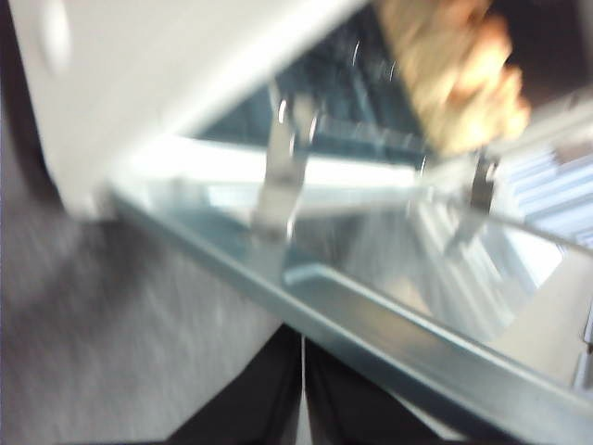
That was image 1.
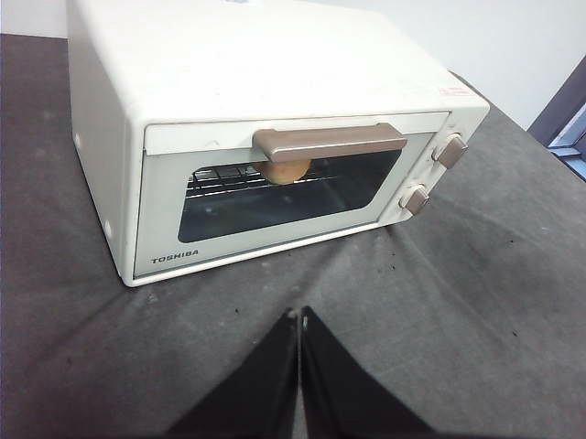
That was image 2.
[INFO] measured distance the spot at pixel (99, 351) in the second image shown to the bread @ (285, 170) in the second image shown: 0.215 metres
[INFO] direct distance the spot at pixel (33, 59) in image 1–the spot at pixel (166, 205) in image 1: 0.066 metres
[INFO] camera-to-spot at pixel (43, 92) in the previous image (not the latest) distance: 0.136 metres
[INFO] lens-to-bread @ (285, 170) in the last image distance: 0.366 metres
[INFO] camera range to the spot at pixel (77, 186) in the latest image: 0.453 metres
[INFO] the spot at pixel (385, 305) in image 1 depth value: 0.108 metres
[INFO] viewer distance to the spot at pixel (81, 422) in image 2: 0.304 metres
